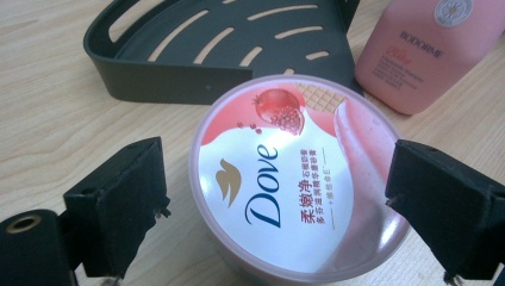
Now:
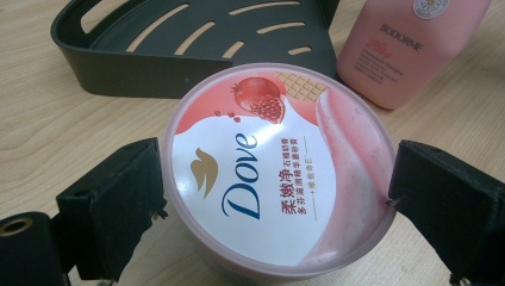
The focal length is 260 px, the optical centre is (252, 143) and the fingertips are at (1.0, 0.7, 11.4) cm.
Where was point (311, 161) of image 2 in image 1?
[329, 172]
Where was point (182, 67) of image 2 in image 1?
[202, 75]
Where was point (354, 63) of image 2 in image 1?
[372, 69]
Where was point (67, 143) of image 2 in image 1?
[97, 147]
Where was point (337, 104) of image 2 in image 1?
[355, 115]
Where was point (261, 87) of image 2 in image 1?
[281, 99]
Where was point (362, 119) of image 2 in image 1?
[380, 130]
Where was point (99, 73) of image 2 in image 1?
[125, 81]
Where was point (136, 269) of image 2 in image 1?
[161, 268]
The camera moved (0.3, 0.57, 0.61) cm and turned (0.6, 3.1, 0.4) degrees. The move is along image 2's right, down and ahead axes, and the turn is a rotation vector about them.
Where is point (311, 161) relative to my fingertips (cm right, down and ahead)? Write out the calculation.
Same point in image 1: (329, 172)
Lens distortion: small
With the camera's turn undone = (329, 172) rotated by (-0.6, -3.1, -0.4) degrees = (314, 174)
Disparity in y = 174 - 161 = 13 px
Pixels from centre = 174 - 143 = 31 px
Depth = (focal length * move down - pixels from centre * move ahead) / disparity = (260 * 0.57 - 31 * 0.61) / 13 = (148.2 - 18.91) / 13 = 129.29 / 13 = 9.9 cm
Right of the camera = (x - centre x) * depth / focal length = (311 - 252) * 9.9 / 260 = 2.2 cm
Down from the camera = (y - centre y) * depth / focal length = (161 - 143) * 9.9 / 260 = 0.7 cm
From the fingertips = (right, down, depth) - fingertips = (2.2, 0.7, 9.9) - (1.0, 0.7, 11.4) = (1.2, 0.0, -1.5) cm
Would the fingertips close on that exact spot? yes
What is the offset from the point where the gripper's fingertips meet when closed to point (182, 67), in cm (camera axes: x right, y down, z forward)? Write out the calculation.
Same point in image 1: (202, 75)
Lens distortion: small
With the camera's turn undone = (202, 75) rotated by (-0.6, -3.1, -0.4) degrees = (187, 78)
Disparity in y = 78 - 67 = 11 px
Pixels from centre = 78 - 143 = -65 px
Depth = (focal length * move down - pixels from centre * move ahead) / disparity = (260 * 0.57 - (-65) * 0.61) / 11 = (148.2 - (-39.65)) / 11 = 187.85 / 11 = 17.1 cm
Right of the camera = (x - centre x) * depth / focal length = (182 - 252) * 17.1 / 260 = -4.6 cm
Down from the camera = (y - centre y) * depth / focal length = (67 - 143) * 17.1 / 260 = -5.0 cm
From the fingertips = (right, down, depth) - fingertips = (-4.6, -5.0, 17.1) - (1.0, 0.7, 11.4) = (-5.6, -5.7, 5.7) cm
Would the fingertips close on that exact spot? no
